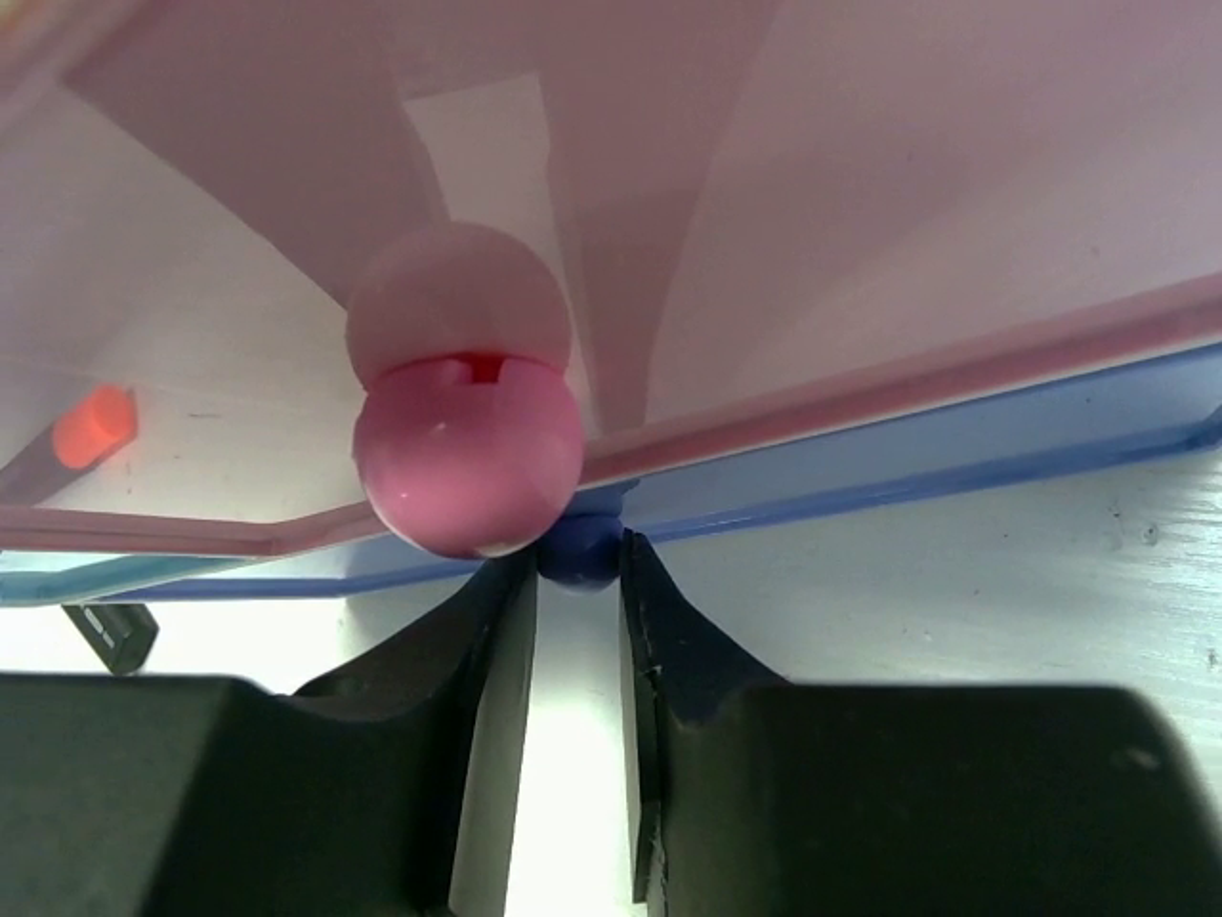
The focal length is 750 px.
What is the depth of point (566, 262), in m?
0.073
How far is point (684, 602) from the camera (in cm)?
10.6
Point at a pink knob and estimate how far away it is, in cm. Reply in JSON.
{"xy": [468, 444], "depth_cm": 8.5}
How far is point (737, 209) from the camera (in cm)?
6.7
